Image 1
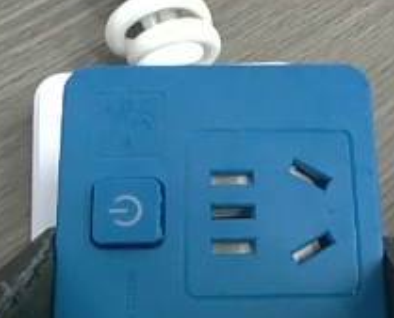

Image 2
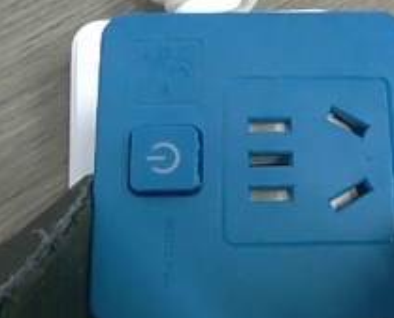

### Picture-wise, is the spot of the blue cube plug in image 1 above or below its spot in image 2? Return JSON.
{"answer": "below"}

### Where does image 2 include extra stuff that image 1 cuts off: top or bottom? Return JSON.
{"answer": "bottom"}

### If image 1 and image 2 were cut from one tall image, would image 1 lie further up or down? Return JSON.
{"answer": "up"}

